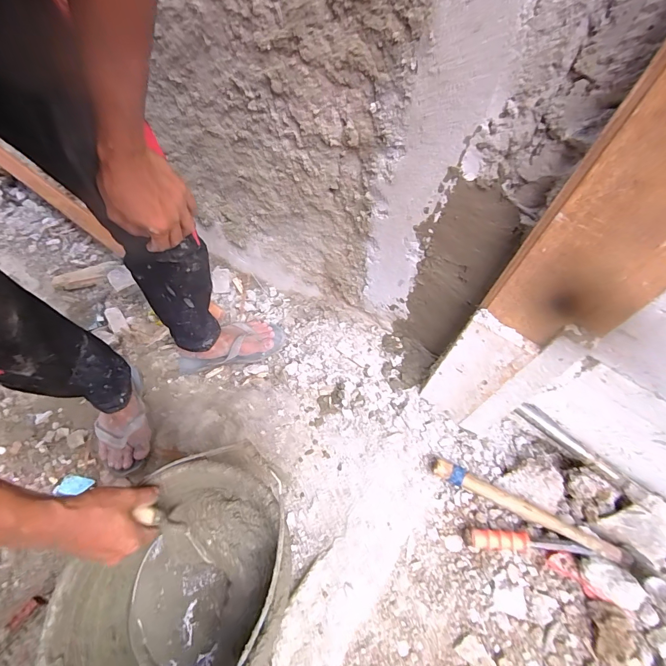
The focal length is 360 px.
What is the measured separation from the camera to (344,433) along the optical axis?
2.323 ft

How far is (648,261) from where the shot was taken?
0.334 meters

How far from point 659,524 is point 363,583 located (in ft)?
1.567

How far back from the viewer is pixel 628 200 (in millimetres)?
310

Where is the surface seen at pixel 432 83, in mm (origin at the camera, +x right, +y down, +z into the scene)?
(114, -284, 411)

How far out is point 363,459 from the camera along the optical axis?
0.678 metres

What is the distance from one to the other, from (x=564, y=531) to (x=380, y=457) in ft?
0.997

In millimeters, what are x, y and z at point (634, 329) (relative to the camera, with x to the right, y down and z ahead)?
(390, -5, 467)

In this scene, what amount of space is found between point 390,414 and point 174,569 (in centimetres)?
43.8

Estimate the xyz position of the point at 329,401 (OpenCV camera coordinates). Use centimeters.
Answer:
(-0.7, 14.1, 74.3)

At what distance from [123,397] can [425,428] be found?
2.049 ft

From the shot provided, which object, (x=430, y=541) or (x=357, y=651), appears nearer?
(x=357, y=651)

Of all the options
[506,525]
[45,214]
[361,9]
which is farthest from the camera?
[45,214]

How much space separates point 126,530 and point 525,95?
650 mm

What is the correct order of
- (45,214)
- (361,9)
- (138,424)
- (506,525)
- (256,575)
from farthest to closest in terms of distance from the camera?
1. (45,214)
2. (138,424)
3. (506,525)
4. (256,575)
5. (361,9)

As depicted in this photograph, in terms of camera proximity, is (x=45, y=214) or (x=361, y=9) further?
(x=45, y=214)

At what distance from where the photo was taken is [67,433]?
2.570 ft

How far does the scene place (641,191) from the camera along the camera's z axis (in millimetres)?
300

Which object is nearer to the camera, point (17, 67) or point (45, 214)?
point (17, 67)

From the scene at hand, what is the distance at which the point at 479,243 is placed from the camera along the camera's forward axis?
0.502m

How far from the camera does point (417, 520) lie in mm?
632

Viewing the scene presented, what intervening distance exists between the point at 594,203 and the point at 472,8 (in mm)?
220

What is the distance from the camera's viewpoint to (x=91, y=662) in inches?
17.40
